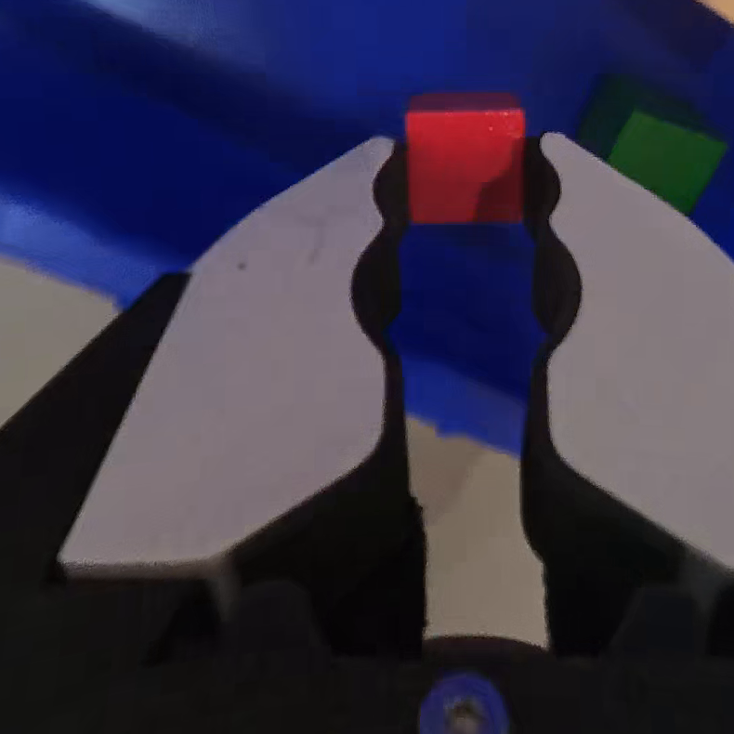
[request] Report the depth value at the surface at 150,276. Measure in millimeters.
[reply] 151 mm.
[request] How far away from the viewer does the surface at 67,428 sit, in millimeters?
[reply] 81 mm.
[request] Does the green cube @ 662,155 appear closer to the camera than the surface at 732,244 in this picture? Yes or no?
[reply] Yes.
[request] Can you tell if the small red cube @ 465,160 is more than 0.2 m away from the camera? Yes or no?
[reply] No.
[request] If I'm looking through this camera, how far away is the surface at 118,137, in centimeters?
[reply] 16.6 cm.
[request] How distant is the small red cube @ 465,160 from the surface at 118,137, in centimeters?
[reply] 8.5 cm.
